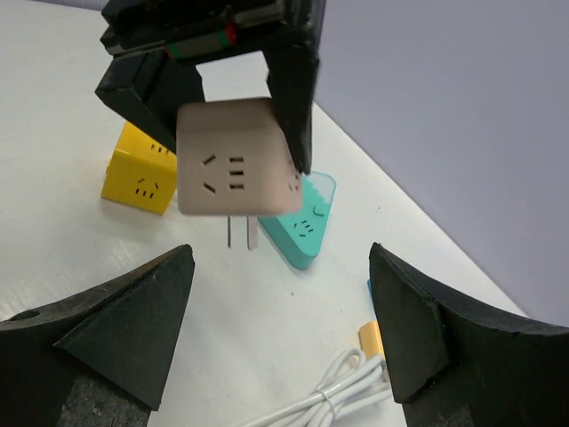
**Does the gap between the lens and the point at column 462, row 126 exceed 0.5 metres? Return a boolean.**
True

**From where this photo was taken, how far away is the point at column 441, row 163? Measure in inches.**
25.2 inches

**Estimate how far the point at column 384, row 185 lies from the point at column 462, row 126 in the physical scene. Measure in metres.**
0.167 metres

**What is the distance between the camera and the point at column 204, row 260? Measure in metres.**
0.334 metres

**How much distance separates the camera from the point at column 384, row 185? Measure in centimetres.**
66.4 centimetres

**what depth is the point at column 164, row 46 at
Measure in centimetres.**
13.9 centimetres

